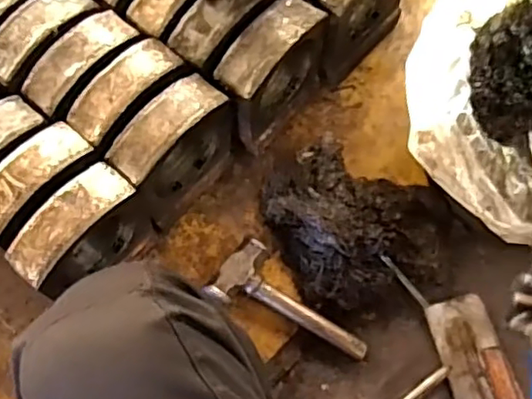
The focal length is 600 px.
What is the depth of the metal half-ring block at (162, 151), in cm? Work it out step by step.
Edges: (227, 97), (138, 191)
Physical span ~ 17.1 cm
Span in pixels = sqrt((227 - 138)**2 + (191 - 97)**2) = 129 px
Depth = focal length * physical span / span in pixels = 600 * 17.1 / 129 = 79.5 cm
